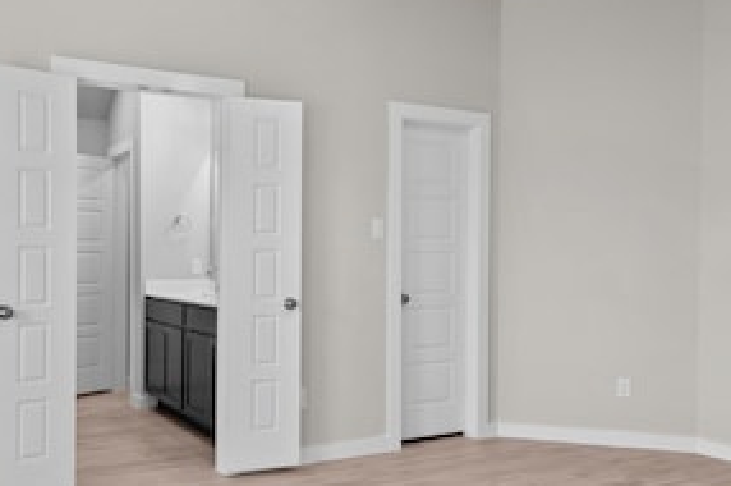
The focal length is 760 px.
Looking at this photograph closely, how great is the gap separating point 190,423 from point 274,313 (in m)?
1.61

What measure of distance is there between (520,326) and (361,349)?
47.1 inches

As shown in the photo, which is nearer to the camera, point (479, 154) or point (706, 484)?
point (706, 484)

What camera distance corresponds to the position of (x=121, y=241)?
6.83m

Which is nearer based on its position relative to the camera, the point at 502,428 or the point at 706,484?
the point at 706,484

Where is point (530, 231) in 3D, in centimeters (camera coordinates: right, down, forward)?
(110, -7, 530)

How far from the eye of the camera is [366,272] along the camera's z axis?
4.78m

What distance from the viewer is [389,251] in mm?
4843

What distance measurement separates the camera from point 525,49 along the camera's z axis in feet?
17.5

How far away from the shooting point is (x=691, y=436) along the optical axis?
5048 millimetres

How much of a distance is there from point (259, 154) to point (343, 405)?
161 cm

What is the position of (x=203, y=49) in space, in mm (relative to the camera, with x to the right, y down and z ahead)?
(-912, -1067, 4210)

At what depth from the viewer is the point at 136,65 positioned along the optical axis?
3957 mm

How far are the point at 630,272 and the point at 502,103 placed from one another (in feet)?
4.63

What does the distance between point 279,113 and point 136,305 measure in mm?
2661

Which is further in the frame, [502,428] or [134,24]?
[502,428]

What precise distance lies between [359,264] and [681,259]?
6.89 feet

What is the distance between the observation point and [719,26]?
5.04 metres

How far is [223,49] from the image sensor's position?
14.1 ft

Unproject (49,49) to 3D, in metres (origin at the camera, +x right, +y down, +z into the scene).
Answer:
(-1.58, -0.96, 3.70)

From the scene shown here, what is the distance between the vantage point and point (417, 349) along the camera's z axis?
512 centimetres
